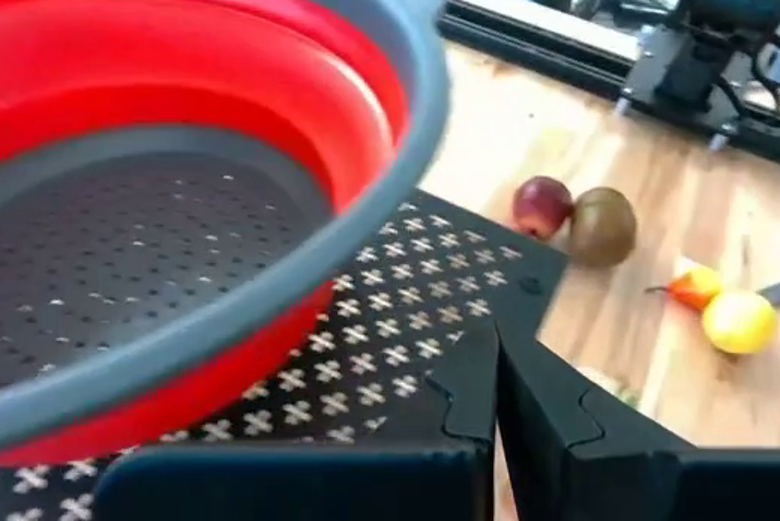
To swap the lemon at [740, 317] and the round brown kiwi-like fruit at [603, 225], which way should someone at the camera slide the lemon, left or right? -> left
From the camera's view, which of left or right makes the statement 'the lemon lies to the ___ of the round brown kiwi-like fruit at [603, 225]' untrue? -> left
